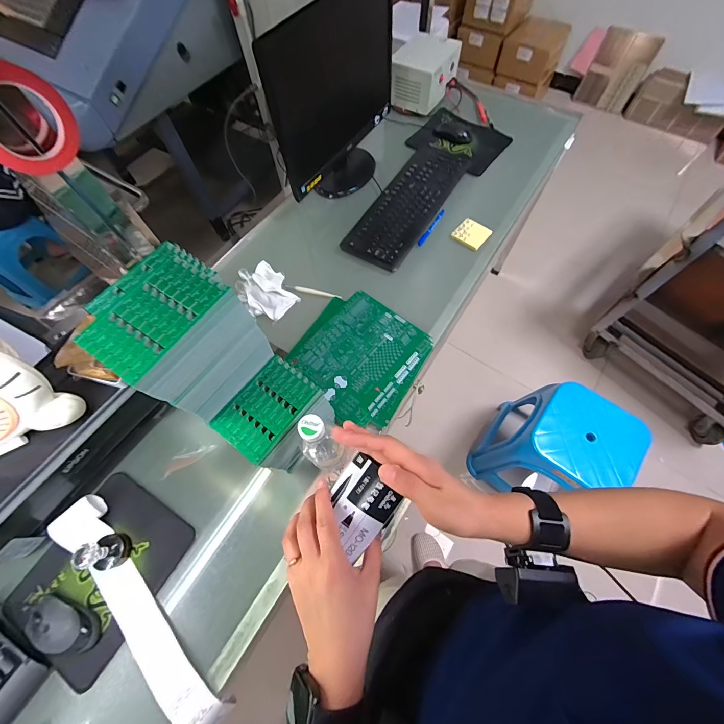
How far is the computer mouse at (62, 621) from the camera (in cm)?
49.2
